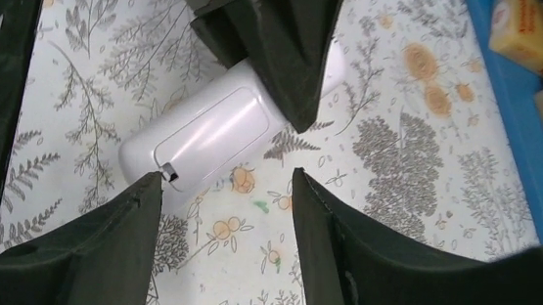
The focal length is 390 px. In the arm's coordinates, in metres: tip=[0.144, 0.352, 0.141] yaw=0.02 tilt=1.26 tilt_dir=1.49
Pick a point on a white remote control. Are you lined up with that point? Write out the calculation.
White remote control: pixel (213, 131)
Spot straight below the gripper: (175, 223)
Error right in the picture ≈ 0.003 m
Error up in the picture ≈ 0.033 m
Picture right, in the arm's axes = (cos(yaw), sin(yaw)) = (cos(0.02), sin(0.02)) = (1.000, 0.020)
Picture up, in the arm's axes = (-sin(yaw), cos(yaw)) = (-0.020, 1.000)
Move = error right · picture right + error up · picture up = 0.003 · (1.000, 0.020) + 0.033 · (-0.020, 1.000) = (0.002, 0.033) m
Target = tip + move = (0.144, 0.352) + (0.002, 0.033) = (0.146, 0.385) m
Length of the move = √(0.002² + 0.033²) = 0.033 m
Lined up (within 0.02 m)? 0.033 ≥ 0.02, so no
